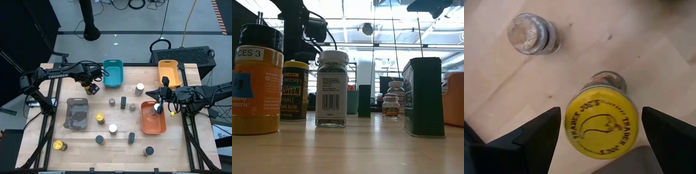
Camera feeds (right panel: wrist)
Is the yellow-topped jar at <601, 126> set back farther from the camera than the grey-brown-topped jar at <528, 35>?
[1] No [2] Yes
[1]
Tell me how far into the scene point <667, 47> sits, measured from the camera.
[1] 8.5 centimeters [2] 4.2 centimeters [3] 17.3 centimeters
[3]
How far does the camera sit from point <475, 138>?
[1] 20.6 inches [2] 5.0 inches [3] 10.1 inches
[3]
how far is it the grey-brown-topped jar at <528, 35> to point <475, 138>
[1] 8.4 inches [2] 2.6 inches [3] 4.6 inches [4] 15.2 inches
[1]
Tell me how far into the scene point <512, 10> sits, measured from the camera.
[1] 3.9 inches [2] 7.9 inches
[2]
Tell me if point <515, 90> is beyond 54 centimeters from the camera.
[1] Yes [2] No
[2]
